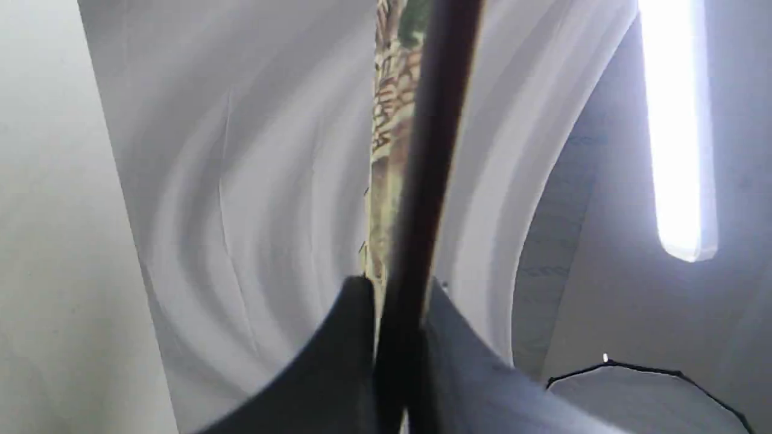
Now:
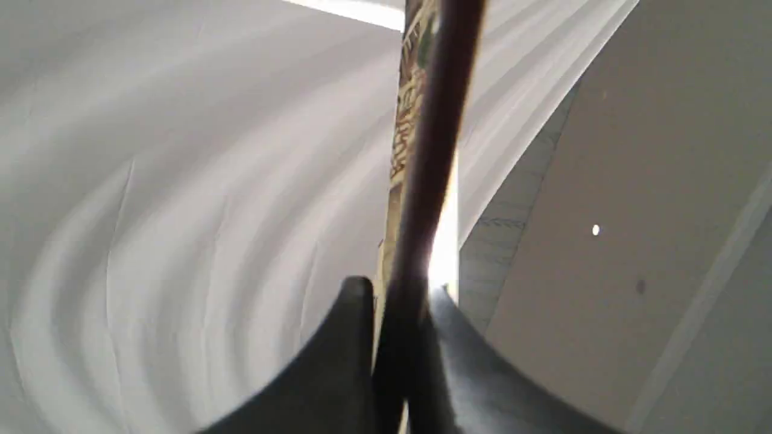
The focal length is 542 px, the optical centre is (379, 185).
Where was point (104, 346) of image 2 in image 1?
[227, 270]
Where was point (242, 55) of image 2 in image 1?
out of view
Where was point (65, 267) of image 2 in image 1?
[182, 197]
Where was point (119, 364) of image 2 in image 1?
[242, 286]
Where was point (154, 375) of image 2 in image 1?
[275, 294]
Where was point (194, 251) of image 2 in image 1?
[298, 172]
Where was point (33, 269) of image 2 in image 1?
[154, 201]
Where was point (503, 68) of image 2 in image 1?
out of view
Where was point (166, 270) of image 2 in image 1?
[274, 192]
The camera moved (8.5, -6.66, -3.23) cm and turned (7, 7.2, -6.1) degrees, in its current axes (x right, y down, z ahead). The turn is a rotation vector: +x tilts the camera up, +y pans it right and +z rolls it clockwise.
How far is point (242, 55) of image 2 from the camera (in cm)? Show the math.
Match in image 1: out of view, so can't triangulate
Depth ≈ 120.5 cm
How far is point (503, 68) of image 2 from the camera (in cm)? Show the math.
Match in image 1: out of view, so can't triangulate
Depth ≈ 127.5 cm
